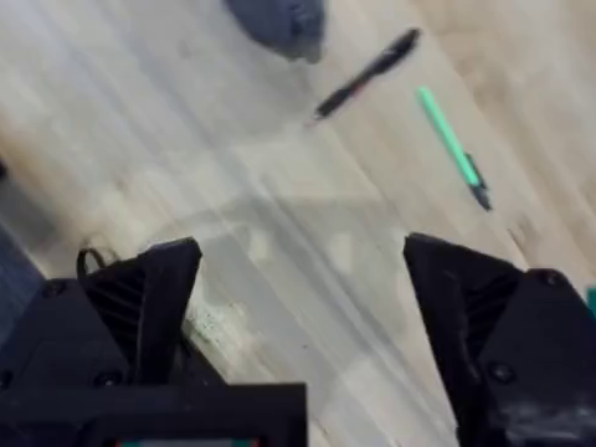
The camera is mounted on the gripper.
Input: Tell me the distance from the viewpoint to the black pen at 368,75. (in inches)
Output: The depth is 17.4 in.
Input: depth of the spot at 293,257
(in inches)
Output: Depth: 18.2 in.
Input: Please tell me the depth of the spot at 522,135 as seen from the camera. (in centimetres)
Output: It's 47.3 cm away.
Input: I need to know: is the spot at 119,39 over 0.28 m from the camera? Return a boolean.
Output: true
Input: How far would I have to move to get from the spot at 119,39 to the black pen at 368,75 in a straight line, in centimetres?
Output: It's about 23.6 cm.
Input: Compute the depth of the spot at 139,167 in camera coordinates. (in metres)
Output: That's 0.435 m.
